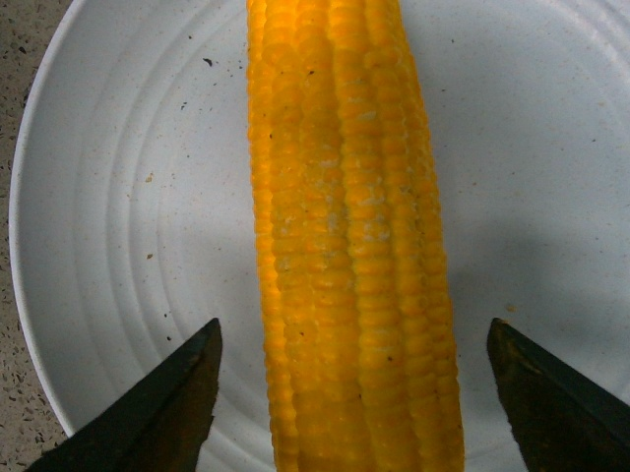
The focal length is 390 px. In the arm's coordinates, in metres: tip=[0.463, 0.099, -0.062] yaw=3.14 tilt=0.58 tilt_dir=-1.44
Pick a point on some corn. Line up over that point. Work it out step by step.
Corn: at (349, 247)
Going straight down, the gripper lands at: (346, 328)
Error right in the image ~ 0.000 m
Error up in the image ~ 0.020 m
Image right, in the arm's axes = (cos(yaw), sin(yaw)) = (cos(3.14), sin(3.14)) = (-1.000, 0.002)
Image up, in the arm's axes = (-sin(yaw), cos(yaw)) = (-0.002, -1.000)
Move = error right * image right + error up * image up = 0.000 * (-1.000, 0.002) + 0.020 * (-0.002, -1.000) = (0.000, -0.020) m
Goal = tip + move = (0.463, 0.099) + (0.000, -0.020) = (0.463, 0.079) m
Distance to move = sqrt(0.000**2 + (-0.020)**2) = 0.02000 m
Lined up already (within 0.02 m)? 0.02000 >= 0.02, so no
